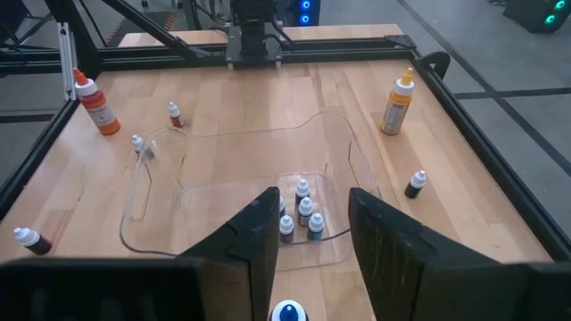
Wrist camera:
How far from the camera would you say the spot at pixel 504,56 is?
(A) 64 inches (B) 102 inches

(B)

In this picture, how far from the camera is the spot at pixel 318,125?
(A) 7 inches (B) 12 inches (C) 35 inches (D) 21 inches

(D)

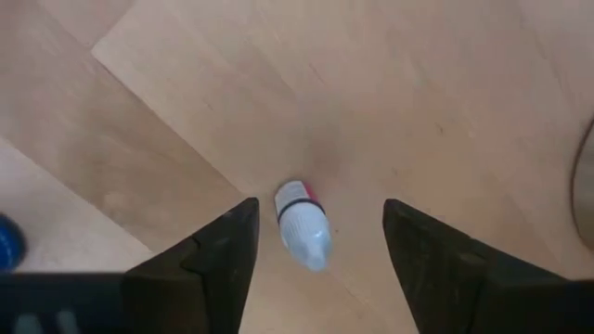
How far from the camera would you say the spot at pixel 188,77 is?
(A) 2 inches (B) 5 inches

(B)

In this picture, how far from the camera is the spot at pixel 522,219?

6 inches

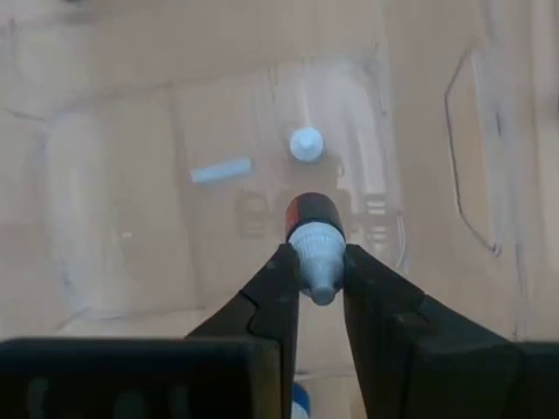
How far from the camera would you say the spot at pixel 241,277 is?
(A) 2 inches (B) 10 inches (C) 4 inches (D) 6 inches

(B)

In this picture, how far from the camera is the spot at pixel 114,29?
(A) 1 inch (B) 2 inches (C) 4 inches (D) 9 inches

(D)

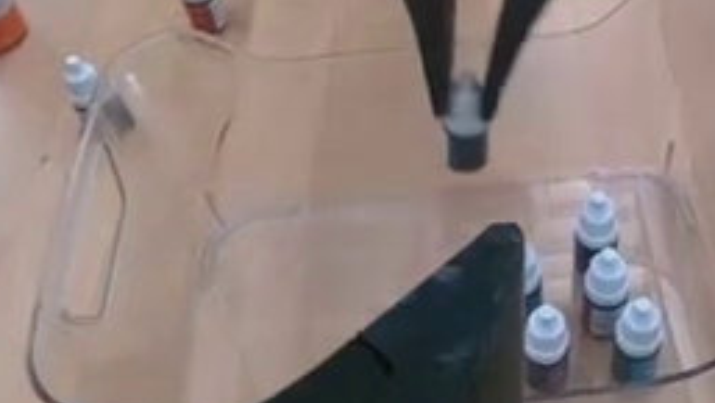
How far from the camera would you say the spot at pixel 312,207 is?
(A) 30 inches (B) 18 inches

(B)

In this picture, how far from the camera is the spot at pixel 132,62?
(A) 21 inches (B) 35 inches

(A)

